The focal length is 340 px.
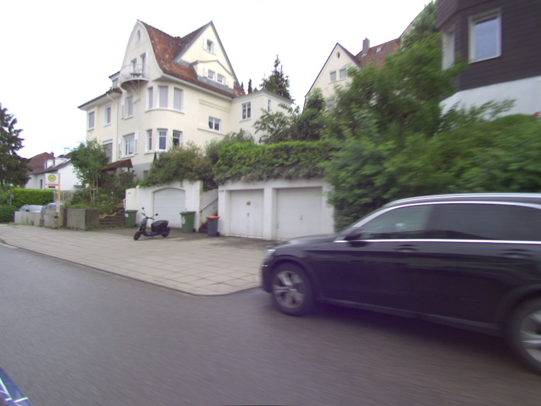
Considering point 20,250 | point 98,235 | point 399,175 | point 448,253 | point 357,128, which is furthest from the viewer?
point 98,235

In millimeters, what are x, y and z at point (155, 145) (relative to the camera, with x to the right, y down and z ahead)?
(-8455, -4051, 24427)

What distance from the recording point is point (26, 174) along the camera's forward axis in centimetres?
4427

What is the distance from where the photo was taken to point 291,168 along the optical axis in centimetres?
1309

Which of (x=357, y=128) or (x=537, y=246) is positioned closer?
(x=537, y=246)

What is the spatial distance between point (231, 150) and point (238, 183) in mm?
1666

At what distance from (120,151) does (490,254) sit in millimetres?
28447

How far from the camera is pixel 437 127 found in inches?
451

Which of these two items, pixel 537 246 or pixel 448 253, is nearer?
pixel 537 246

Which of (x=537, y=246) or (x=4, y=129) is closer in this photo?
(x=537, y=246)

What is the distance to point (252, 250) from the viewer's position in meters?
10.7

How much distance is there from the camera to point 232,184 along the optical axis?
15618 millimetres

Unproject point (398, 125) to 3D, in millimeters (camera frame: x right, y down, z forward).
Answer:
(3504, -2072, 9384)

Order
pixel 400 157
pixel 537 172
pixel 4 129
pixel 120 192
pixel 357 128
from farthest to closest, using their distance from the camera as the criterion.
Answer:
pixel 4 129 → pixel 120 192 → pixel 357 128 → pixel 400 157 → pixel 537 172

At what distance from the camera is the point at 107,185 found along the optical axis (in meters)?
23.3

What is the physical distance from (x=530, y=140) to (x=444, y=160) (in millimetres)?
1510

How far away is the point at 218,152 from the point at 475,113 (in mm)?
12452

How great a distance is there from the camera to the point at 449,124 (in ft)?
32.7

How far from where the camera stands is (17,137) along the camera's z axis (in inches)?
1689

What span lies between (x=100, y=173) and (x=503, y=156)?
79.4 feet

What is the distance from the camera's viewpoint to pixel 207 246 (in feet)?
37.9

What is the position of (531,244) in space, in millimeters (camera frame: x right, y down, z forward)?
(2340, 364, 3094)

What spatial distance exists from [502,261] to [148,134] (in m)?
25.3
